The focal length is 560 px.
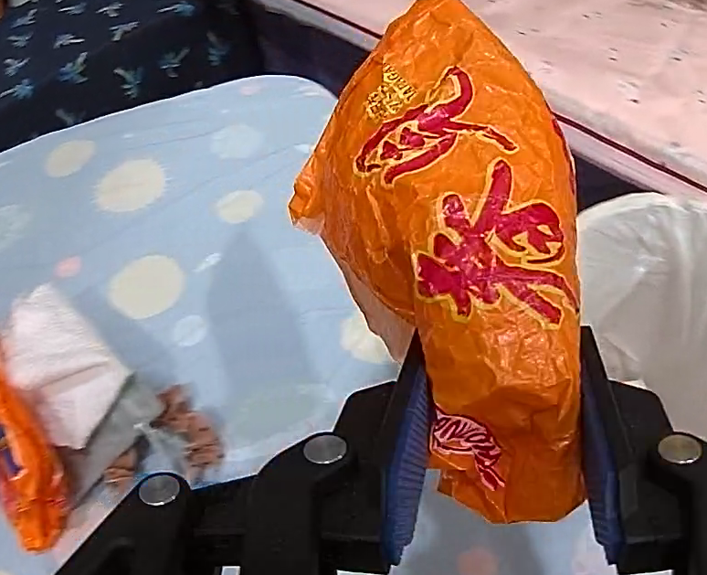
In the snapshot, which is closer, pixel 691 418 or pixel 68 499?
pixel 68 499

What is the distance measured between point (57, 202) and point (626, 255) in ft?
1.528

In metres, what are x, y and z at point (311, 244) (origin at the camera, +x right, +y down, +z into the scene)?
(-0.029, -0.028, 0.379)

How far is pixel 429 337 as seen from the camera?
10.5 cm

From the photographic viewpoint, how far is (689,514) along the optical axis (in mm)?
61

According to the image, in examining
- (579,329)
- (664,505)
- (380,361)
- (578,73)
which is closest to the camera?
(664,505)

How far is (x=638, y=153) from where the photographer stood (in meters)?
0.396

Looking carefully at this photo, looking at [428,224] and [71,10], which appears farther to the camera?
[71,10]

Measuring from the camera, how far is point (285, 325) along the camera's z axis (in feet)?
1.117

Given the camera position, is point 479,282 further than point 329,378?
No

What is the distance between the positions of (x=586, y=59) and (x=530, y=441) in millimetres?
472

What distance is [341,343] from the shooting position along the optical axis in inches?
13.05

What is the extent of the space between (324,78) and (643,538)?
838 mm

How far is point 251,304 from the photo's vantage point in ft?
1.152

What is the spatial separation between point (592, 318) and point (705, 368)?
12.2 centimetres

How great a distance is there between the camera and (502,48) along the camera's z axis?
5.06 inches

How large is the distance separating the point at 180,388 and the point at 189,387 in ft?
0.059

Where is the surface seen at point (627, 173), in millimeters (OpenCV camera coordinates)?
(220, -90, 407)

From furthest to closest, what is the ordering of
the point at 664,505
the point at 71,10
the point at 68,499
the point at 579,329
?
1. the point at 71,10
2. the point at 68,499
3. the point at 579,329
4. the point at 664,505

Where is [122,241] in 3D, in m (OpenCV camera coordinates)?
(-0.171, -0.027, 0.387)

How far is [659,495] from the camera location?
0.069m

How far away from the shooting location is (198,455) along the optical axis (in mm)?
280

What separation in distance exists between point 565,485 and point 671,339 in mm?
427
